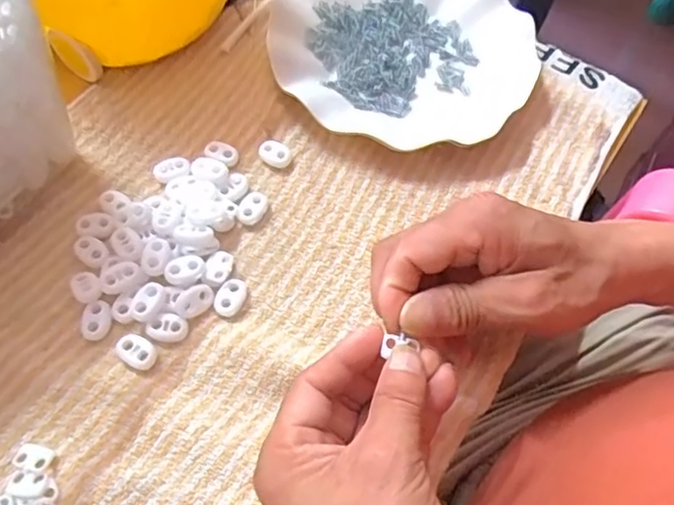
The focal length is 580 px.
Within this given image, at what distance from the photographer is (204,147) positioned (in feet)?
1.244

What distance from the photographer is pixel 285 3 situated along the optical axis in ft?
1.372

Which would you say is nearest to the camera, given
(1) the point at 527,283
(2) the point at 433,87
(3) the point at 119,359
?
(1) the point at 527,283

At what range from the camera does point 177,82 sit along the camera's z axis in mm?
411

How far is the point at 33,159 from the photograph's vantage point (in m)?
0.329

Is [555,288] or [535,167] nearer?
[555,288]

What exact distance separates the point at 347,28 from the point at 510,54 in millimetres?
117

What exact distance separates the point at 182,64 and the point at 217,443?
26.9 centimetres

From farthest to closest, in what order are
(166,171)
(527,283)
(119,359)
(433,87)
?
(433,87), (166,171), (119,359), (527,283)

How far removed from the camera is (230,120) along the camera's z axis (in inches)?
15.39

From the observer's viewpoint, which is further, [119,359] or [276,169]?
[276,169]

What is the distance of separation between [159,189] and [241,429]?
15.8 cm

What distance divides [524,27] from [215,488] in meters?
0.365

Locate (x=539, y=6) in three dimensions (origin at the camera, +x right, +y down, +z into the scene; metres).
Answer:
(0.393, -0.478, 1.136)

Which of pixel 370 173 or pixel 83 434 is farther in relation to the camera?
pixel 370 173

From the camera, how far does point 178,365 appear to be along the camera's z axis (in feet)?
1.018

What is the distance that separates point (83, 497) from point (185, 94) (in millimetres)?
260

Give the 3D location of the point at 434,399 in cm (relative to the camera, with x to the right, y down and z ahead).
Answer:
(4.5, 6.7, 26.8)

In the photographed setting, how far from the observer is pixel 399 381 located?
25.2cm

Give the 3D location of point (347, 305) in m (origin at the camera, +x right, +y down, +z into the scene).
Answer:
(0.006, 0.030, 0.332)

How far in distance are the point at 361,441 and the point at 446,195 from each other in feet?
0.613

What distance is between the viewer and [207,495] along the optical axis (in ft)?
0.921

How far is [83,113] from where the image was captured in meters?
0.389
